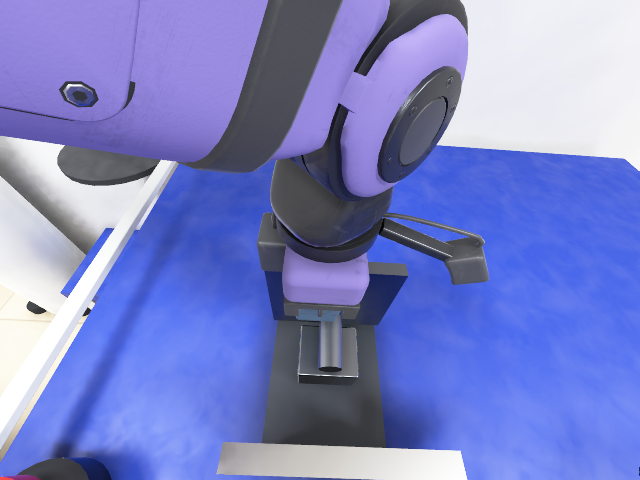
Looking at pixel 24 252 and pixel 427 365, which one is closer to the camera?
pixel 427 365

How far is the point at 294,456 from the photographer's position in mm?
141

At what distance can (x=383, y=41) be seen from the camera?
72 mm

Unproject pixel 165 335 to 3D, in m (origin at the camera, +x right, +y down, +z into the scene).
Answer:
(-0.203, 0.125, 0.349)

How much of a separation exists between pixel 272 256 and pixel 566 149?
38.11 inches

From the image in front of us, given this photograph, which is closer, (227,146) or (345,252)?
(227,146)

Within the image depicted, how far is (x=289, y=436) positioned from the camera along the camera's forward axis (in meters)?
0.259

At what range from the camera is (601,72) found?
607mm

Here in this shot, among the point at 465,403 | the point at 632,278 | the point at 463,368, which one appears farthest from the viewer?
the point at 632,278

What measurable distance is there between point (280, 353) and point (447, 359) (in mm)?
220

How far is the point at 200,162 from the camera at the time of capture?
2.64 inches

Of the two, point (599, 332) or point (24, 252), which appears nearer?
point (599, 332)

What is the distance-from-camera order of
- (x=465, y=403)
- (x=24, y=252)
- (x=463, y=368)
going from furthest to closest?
(x=24, y=252), (x=463, y=368), (x=465, y=403)

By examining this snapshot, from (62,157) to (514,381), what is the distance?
976 mm

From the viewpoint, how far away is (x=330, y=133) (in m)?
0.083

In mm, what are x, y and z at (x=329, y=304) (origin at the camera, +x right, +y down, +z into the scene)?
(6, 44, 182)

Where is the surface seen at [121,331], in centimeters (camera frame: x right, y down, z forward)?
(-26.0, 12.0, 34.9)

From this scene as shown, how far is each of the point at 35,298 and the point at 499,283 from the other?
1494 millimetres

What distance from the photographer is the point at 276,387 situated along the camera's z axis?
0.932ft

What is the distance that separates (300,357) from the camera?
267 mm

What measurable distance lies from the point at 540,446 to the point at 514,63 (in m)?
0.721

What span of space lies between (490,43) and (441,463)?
752mm

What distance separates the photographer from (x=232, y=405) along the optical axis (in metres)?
0.305
